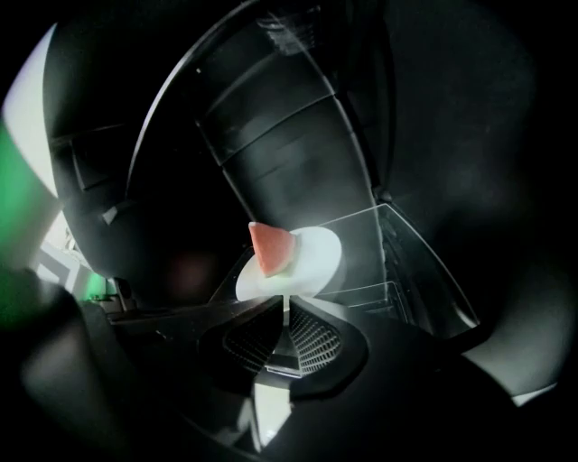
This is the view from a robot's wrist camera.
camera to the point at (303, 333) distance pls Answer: About 0.083 metres from the camera.
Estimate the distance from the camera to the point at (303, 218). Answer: About 0.310 metres from the camera.
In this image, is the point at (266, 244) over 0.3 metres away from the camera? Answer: no
